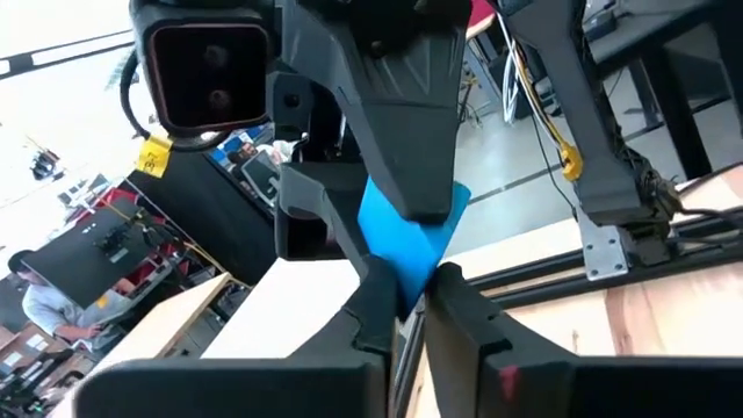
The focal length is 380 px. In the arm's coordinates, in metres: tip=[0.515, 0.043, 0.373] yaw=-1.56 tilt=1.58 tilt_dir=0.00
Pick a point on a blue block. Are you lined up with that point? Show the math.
Blue block: at (406, 243)
Where the gripper would land if lowered straight down: (409, 278)
Error right in the picture: about 0.007 m
Error up in the picture: about -0.010 m, after correcting for the viewing angle (in raw pixels, the point is above the landing spot)
Picture right, in the arm's axes = (cos(yaw), sin(yaw)) = (cos(-1.56), sin(-1.56)) = (0.011, -1.000)
Picture up, in the arm's axes = (-sin(yaw), cos(yaw)) = (1.000, 0.011)
Move = error right * picture right + error up * picture up = 0.007 * (0.011, -1.000) + (-0.010) * (1.000, 0.011) = (-0.010, -0.007) m
Target = tip + move = (0.515, 0.043) + (-0.010, -0.007) = (0.505, 0.036) m
Distance to move = sqrt((-0.010)^2 + (-0.007)^2) = 0.012 m
Lined up (within 0.02 m)? 0.012 < 0.02, so yes
